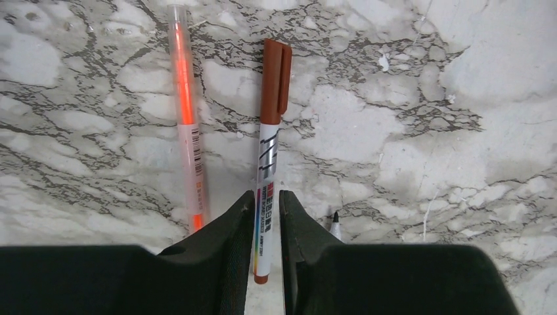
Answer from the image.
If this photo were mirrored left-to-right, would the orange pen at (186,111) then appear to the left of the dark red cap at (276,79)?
No
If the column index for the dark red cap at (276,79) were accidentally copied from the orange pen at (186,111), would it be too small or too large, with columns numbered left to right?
Too small
